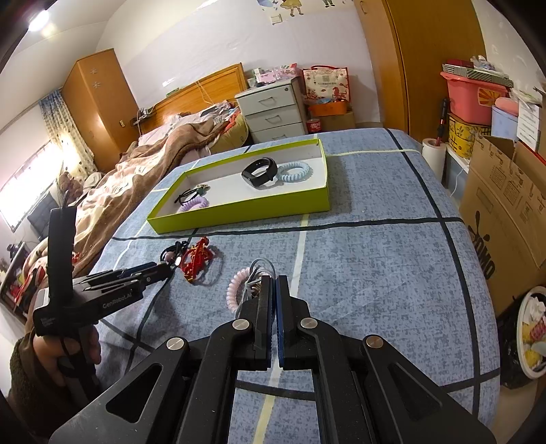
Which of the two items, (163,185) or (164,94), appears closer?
(163,185)

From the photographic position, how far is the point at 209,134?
1.208m

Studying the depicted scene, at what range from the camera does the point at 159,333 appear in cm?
17.5

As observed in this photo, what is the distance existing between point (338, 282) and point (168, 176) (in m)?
0.528

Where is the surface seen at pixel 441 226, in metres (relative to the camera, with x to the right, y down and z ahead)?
(0.176, -0.004, 0.166)

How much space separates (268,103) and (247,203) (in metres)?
1.253

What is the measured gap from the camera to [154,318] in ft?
0.625

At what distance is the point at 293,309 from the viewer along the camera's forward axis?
3.53 inches

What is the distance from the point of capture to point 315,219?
234 mm

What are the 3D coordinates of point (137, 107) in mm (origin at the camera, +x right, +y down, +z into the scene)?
(-1642, -1500, 1857)

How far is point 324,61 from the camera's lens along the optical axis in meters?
1.243

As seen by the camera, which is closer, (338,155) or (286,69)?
(338,155)

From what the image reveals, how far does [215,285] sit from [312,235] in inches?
4.44

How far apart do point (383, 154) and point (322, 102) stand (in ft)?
4.509

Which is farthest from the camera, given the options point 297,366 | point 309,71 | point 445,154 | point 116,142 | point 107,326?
point 116,142

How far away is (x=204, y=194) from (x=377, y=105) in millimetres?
1739

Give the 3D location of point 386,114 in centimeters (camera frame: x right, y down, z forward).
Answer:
(81.6, -81.4, 116.6)

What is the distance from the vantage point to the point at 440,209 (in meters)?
0.180

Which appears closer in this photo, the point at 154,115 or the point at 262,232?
the point at 262,232

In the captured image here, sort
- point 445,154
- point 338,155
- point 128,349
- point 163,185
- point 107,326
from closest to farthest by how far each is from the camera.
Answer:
point 128,349 < point 107,326 < point 338,155 < point 163,185 < point 445,154

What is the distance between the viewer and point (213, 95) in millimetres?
1562

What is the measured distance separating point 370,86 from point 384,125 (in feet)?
1.158

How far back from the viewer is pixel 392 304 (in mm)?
137
